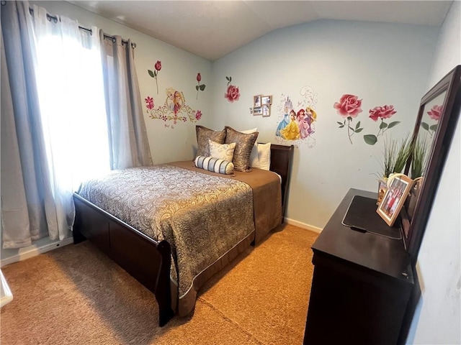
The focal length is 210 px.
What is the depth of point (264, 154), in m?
2.662
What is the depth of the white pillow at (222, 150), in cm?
250.0
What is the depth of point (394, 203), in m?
1.211
